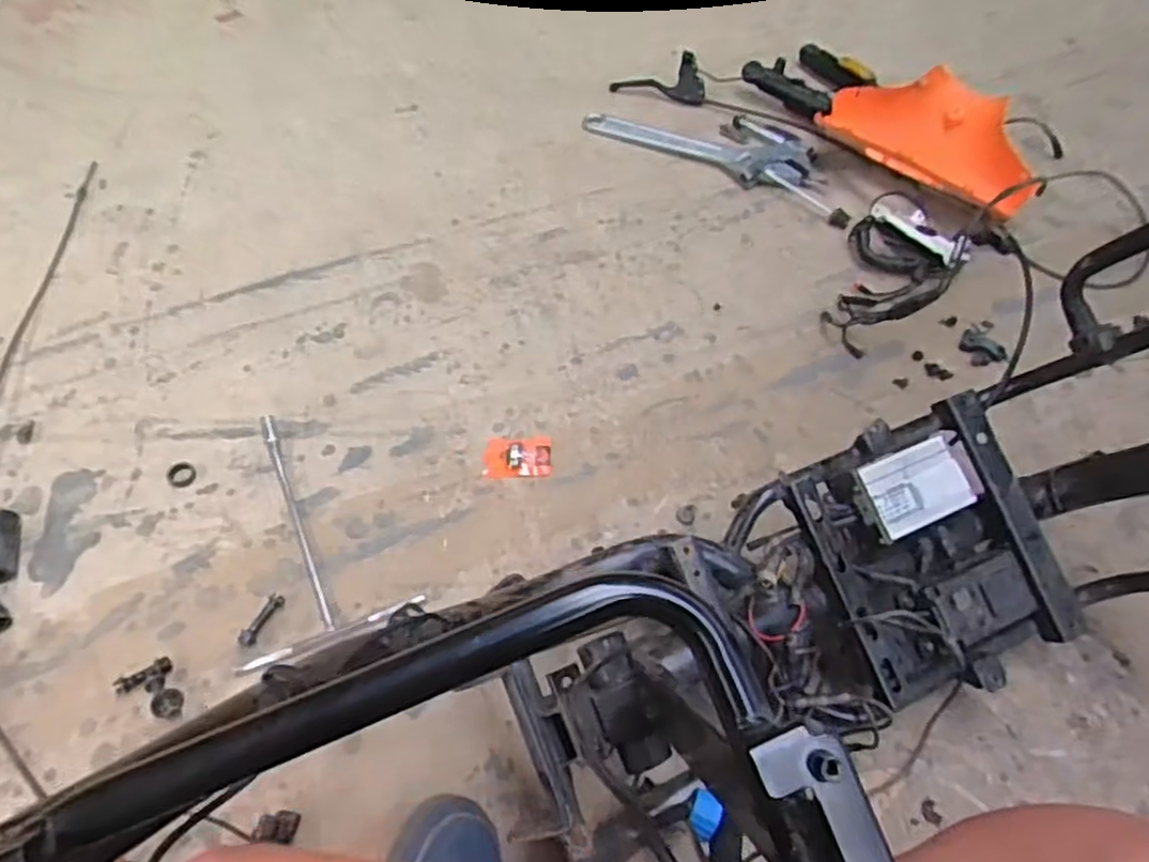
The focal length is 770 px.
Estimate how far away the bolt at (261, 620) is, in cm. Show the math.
Edges: (280, 594), (241, 646)
Physical span ≈ 6.4 cm
Span in pixels = √((280 - 241)² + (646 - 594)²) = 65 px
Depth = focal length · physical span / span in pixels = 770 · 6.4 / 65 = 75.8 cm
